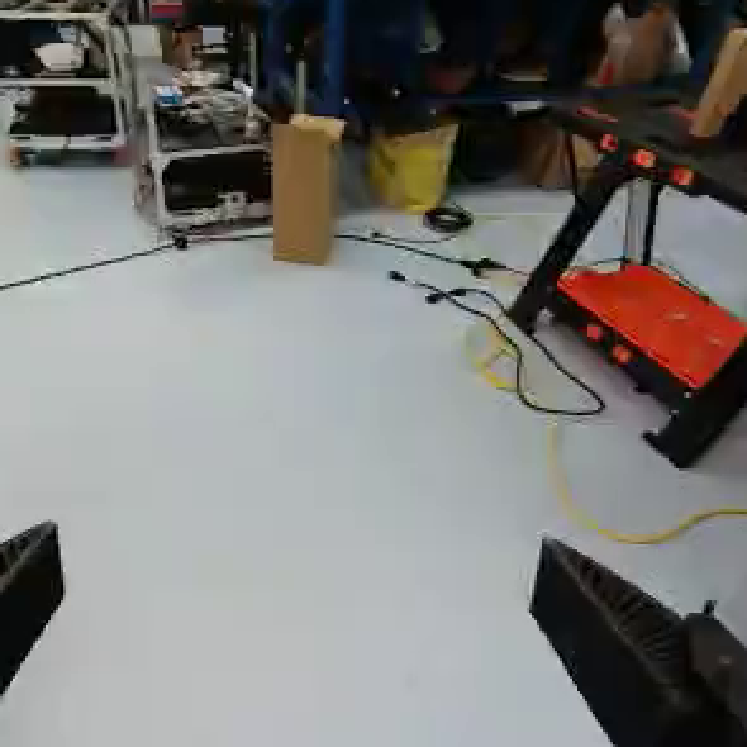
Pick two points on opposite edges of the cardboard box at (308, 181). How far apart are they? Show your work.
True span ≈ 48.6 cm
Edge pixels: (308, 117), (308, 262)
Span in pixels = 262 - 117 = 145 px
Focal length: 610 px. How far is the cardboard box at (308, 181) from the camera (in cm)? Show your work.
Depth = focal length × true span / span in pixels = 610 × 48.6 / 145 = 204.5 cm
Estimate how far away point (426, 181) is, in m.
2.594
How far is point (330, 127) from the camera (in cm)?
206.9
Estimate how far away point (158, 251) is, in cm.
231.8
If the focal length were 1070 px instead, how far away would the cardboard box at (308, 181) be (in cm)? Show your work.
Depth = focal length × true span / span in pixels = 1070 × 48.6 / 145 = 358.6 cm
